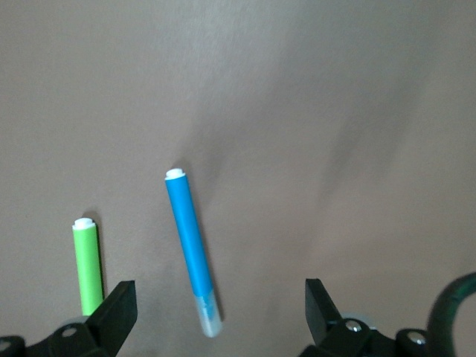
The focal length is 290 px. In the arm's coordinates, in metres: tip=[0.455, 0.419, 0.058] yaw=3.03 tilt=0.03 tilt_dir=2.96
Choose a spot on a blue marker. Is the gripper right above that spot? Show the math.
Blue marker: at (175, 178)
Going straight down, the gripper lands at: (223, 247)
Gap right in the picture ≈ -0.031 m
Gap up in the picture ≈ 0.056 m
Picture right, in the arm's axes = (cos(yaw), sin(yaw)) = (cos(3.03), sin(3.03)) = (-0.994, 0.111)
Picture up, in the arm's axes = (-sin(yaw), cos(yaw)) = (-0.111, -0.994)
Move = gap right × picture right + gap up × picture up = -0.031 × (-0.994, 0.111) + 0.056 × (-0.111, -0.994) = (0.025, -0.059) m
New position = tip + move = (0.455, 0.419) + (0.025, -0.059) = (0.480, 0.360) m
Distance to move = √(0.025² + (-0.059)²) = 0.064 m
Lined up (within 0.02 m)? 0.064 ≥ 0.02, so no
